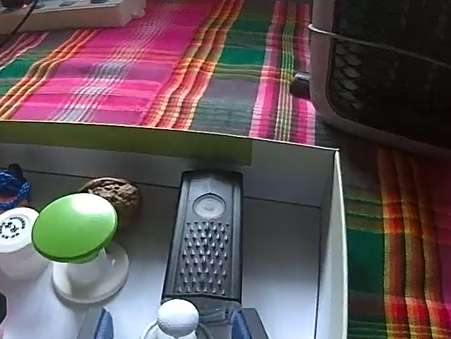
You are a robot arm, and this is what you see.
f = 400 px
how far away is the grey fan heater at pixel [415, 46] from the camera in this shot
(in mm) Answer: From the lens, the grey fan heater at pixel [415, 46] is about 155 millimeters away.
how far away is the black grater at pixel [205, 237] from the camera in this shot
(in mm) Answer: From the lens, the black grater at pixel [205, 237] is about 145 millimeters away.
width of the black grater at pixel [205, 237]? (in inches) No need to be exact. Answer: The true width of the black grater at pixel [205, 237] is 1 inch.
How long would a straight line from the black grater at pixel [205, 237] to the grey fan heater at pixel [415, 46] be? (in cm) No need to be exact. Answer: distance from the black grater at pixel [205, 237] to the grey fan heater at pixel [415, 46] is roughly 14 centimeters
